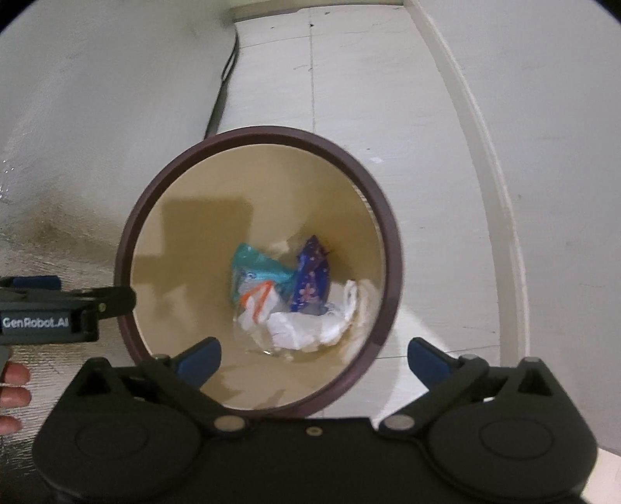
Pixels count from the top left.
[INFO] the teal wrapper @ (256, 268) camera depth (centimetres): 43
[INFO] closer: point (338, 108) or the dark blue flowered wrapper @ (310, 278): dark blue flowered wrapper @ (310, 278)
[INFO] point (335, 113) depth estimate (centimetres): 53
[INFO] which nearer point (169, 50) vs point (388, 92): point (169, 50)
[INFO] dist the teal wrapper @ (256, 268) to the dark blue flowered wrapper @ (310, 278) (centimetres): 9
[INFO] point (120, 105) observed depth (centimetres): 28
